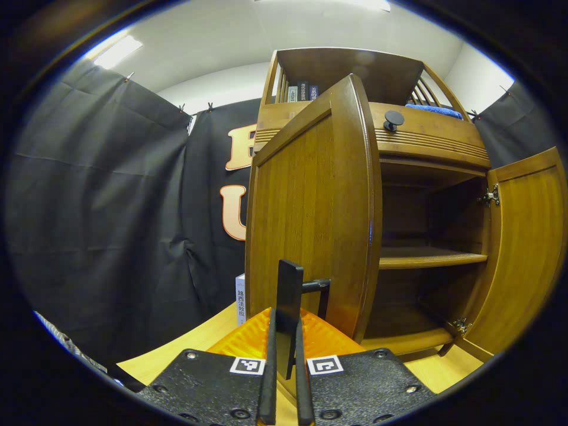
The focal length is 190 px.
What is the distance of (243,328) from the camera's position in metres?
0.093

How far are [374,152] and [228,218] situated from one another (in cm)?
91.6

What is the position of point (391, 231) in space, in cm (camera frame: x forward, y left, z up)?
(60.2, -38.7, -7.3)

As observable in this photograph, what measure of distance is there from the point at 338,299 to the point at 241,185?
894 millimetres

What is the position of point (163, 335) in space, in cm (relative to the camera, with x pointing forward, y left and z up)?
(66.5, 66.6, -76.1)

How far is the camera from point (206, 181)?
1055 millimetres

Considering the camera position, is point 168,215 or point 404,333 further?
point 168,215

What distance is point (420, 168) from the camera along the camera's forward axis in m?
0.314

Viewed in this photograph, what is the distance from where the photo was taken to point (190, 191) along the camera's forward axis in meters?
1.020

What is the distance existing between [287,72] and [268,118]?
47.3cm

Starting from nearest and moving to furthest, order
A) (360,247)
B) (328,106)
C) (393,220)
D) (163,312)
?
(360,247) → (328,106) → (393,220) → (163,312)

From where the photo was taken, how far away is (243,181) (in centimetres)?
94.7

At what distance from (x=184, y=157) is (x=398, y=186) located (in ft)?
3.864

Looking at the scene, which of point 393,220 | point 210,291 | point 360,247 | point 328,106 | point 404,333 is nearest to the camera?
point 360,247

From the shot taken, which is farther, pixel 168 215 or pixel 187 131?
pixel 187 131

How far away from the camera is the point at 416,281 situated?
57.7 centimetres

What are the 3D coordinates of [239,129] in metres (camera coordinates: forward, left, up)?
(0.988, 0.262, 0.556)

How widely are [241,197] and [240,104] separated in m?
0.730

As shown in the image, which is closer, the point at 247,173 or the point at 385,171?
the point at 385,171

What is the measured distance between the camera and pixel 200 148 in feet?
3.501

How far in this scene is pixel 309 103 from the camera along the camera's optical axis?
0.359m

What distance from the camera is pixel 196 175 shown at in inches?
40.99

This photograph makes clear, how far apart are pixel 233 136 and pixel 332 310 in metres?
1.105
